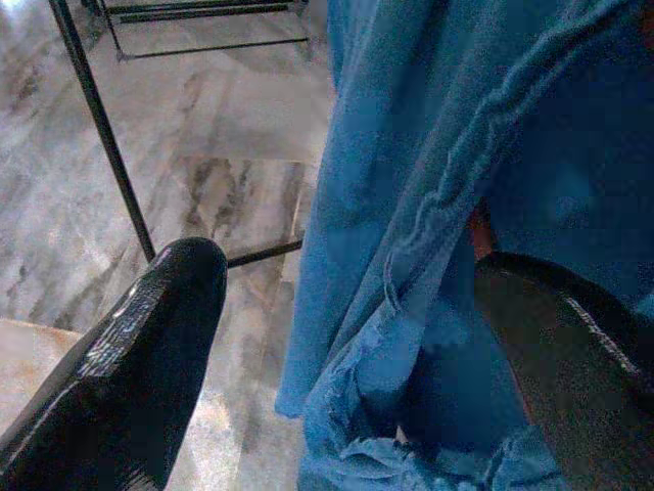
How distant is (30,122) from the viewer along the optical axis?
2.890 ft

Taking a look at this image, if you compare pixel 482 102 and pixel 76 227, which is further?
pixel 76 227

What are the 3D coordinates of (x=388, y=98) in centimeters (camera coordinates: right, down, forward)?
(1.6, -4.1, 11.6)

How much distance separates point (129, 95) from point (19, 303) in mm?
499

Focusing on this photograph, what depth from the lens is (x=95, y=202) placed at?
814 mm

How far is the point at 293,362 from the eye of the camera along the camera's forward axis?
0.687 feet

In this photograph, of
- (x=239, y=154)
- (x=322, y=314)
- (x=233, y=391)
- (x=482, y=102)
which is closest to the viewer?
(x=482, y=102)

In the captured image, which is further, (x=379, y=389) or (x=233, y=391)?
(x=233, y=391)

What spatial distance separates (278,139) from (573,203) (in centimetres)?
89.4

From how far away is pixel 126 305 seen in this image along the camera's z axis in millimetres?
69

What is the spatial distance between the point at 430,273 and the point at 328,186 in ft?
0.19

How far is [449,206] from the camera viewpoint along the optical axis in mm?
89

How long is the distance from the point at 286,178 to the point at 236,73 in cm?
32.8

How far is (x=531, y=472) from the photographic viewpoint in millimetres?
90

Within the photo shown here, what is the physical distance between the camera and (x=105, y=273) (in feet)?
2.47

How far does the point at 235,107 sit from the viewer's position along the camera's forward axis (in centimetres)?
96.4

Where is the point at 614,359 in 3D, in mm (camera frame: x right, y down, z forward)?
(41, 16, 60)

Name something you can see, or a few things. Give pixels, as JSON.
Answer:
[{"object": "blue cloth", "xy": [429, 184]}]
